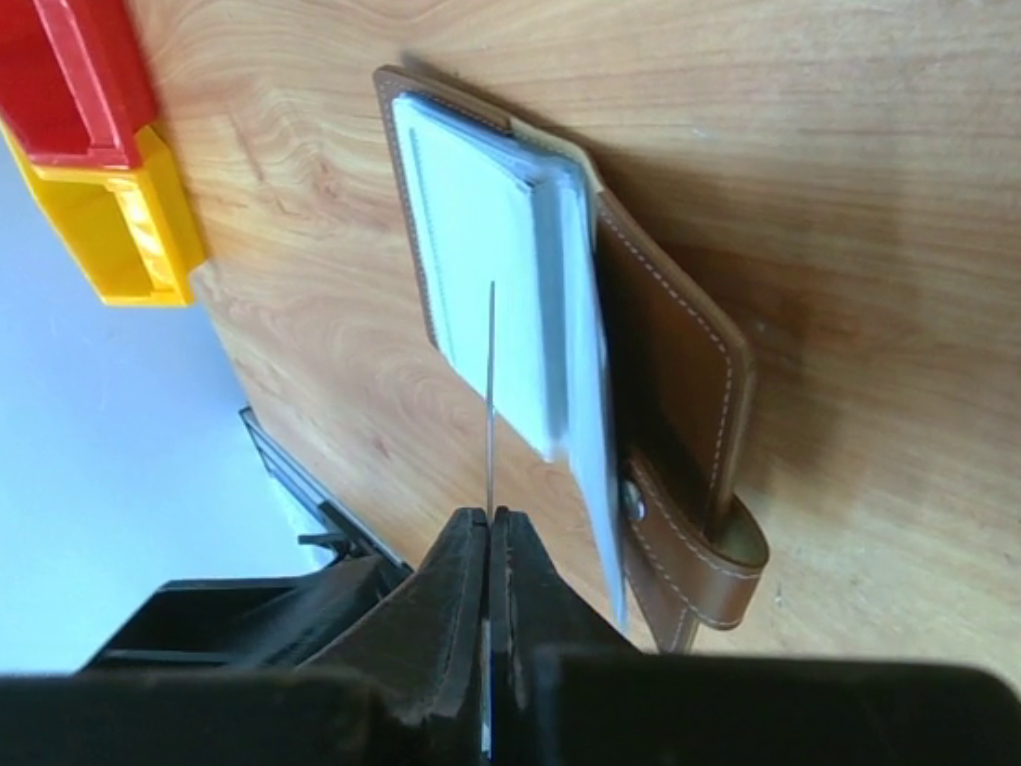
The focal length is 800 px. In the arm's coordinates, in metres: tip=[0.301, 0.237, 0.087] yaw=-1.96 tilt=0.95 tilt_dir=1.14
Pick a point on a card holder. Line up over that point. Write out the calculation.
Card holder: pixel (683, 378)
Spot straight below the gripper: (664, 403)
Offset right in the image: about 0.004 m
Offset up in the image: about 0.010 m
Image right, in the arm's axes = (cos(yaw), sin(yaw)) = (cos(-1.96), sin(-1.96)) = (-0.379, -0.925)
Image up, in the arm's axes = (-sin(yaw), cos(yaw)) = (0.925, -0.379)
Move = offset right * image right + offset up * image up = 0.004 * (-0.379, -0.925) + 0.010 * (0.925, -0.379) = (0.008, -0.007) m
Goal = tip + move = (0.301, 0.237) + (0.008, -0.007) = (0.309, 0.230) m
Distance to move = sqrt(0.008^2 + (-0.007)^2) = 0.011 m
Lined up before moving (within 0.02 m)? 0.011 < 0.02, so yes
